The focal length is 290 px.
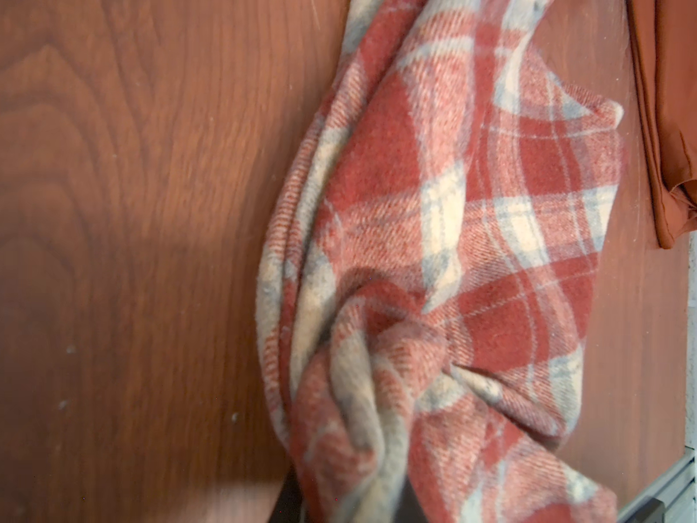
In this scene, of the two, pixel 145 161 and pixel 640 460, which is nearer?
pixel 145 161

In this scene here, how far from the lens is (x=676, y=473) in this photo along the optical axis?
0.411 meters

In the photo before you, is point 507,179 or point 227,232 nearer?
point 227,232

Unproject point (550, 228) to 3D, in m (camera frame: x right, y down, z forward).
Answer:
(0.129, -0.020, 0.187)

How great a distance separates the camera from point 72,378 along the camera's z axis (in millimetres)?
83

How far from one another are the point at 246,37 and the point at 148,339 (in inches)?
4.23

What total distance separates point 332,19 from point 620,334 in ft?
1.250

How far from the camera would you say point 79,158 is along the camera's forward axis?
0.086 m

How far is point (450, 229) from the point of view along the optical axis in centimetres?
12.0

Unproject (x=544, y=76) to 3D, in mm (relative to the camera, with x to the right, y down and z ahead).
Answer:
(129, -113, 194)

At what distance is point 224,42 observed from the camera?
107 millimetres

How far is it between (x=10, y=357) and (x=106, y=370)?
0.84 inches

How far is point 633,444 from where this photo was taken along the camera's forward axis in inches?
12.63

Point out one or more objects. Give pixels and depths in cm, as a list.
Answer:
- rust-orange skirt (676, 113): 36.3 cm

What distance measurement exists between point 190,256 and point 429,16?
12.1 cm

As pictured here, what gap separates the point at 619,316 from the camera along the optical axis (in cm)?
30.2

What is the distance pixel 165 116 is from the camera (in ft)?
0.320

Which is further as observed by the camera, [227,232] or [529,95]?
[529,95]
